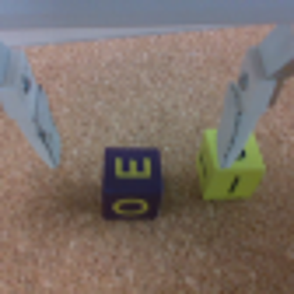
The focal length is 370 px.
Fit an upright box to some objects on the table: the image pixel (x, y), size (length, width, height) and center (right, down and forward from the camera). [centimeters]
1. purple letter cube: [134, 180]; [3.6, 3.4, 3.4]; [-1.0, 2.5, 23.6] cm

